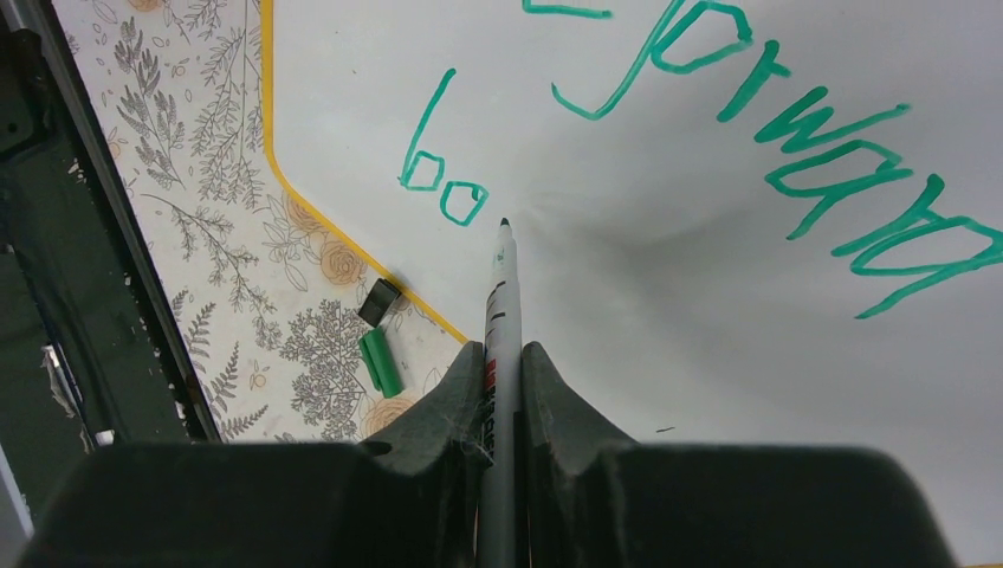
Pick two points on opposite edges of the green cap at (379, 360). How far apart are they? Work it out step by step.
Physical span ≈ 3.9 cm
Endpoints: (368, 333), (393, 396)
Span in the image = sqrt((393 - 368)^2 + (396 - 333)^2) = 68 px
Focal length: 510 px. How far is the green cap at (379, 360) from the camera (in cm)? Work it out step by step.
Distance = focal length * physical span / span in the image = 510 * 3.9 / 68 = 29.2 cm
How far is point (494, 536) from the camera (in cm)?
8.8
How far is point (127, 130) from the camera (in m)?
0.322
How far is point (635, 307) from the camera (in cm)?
19.7
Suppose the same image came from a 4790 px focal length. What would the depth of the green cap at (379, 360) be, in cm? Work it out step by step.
Distance = focal length * physical span / span in the image = 4790 * 3.9 / 68 = 274.7 cm
